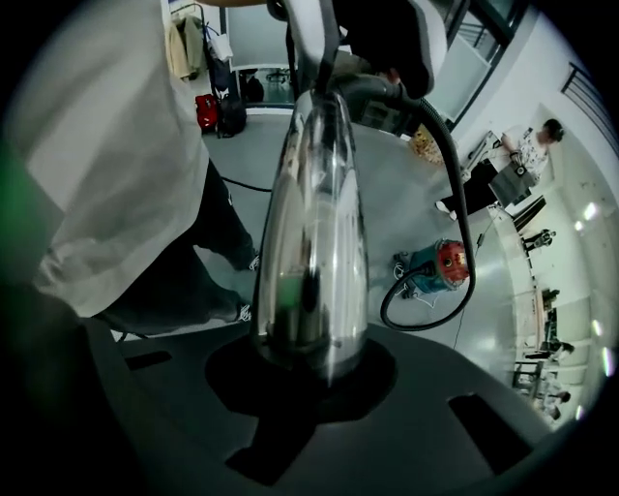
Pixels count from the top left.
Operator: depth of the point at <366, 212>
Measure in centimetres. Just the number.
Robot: 117.9
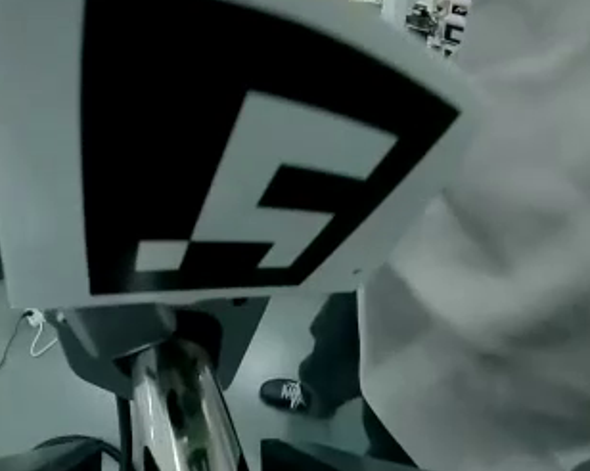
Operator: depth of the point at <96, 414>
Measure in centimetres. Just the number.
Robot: 74.7
